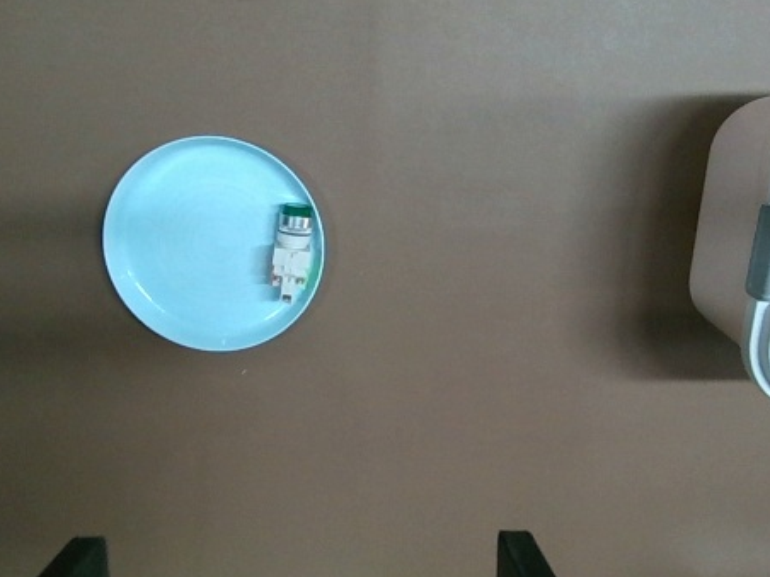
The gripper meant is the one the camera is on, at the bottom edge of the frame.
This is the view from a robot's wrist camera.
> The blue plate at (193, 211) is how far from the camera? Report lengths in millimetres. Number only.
559
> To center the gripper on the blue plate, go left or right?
left
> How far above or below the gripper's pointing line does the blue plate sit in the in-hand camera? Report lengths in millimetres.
up by 101
